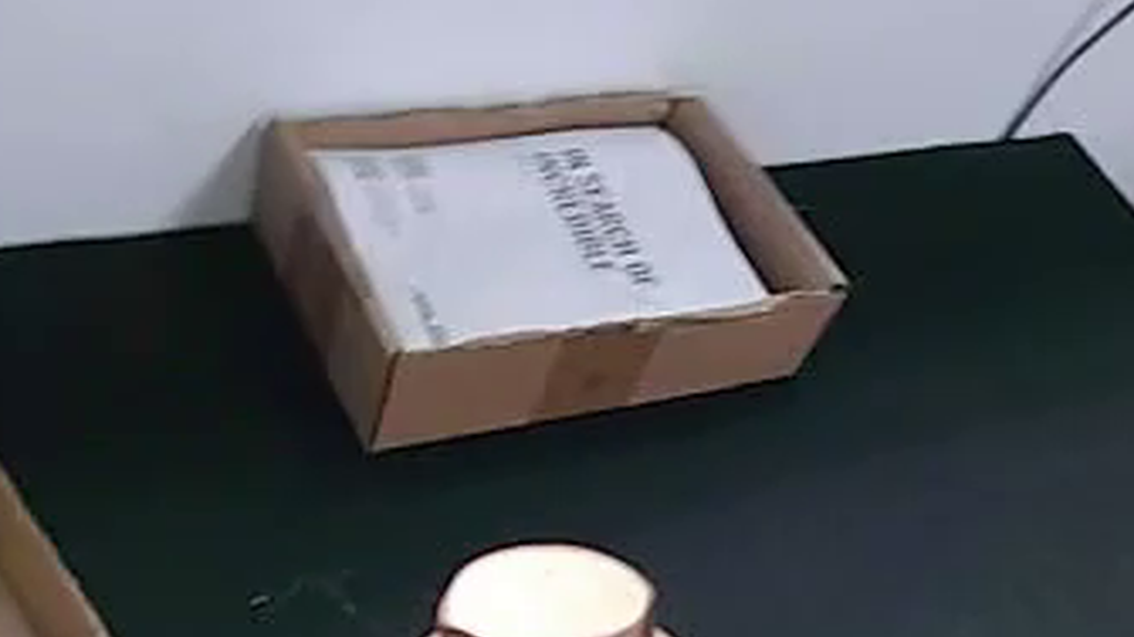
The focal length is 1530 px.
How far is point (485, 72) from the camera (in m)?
0.66
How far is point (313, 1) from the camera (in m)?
0.59
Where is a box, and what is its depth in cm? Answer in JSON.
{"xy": [509, 381], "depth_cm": 59.5}
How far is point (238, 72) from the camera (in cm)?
59.6
